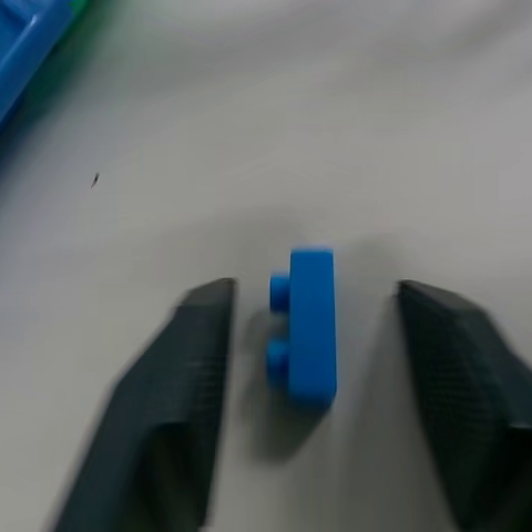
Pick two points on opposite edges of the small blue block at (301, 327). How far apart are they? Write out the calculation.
Actual size ≈ 3.4 cm
Opposite edges: (301, 248), (301, 405)
Size in the image = 405 - 248 = 157 px
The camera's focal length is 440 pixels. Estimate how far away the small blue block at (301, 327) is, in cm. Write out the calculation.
Depth = focal length · actual size / size in the image = 440 · 3.4 / 157 = 9.5 cm
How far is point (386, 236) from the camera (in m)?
0.11
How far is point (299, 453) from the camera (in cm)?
9.2
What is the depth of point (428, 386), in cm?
9.1
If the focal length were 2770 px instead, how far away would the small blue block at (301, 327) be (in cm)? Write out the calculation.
Depth = focal length · actual size / size in the image = 2770 · 3.4 / 157 = 60.0 cm
